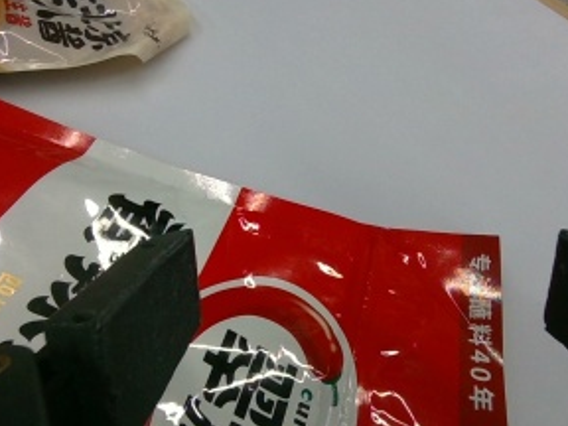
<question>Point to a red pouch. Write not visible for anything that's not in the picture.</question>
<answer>334,312</answer>
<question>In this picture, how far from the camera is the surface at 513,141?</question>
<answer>Estimated at 22 centimeters.</answer>
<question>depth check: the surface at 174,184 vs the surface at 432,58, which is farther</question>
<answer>The surface at 432,58 is farther.</answer>
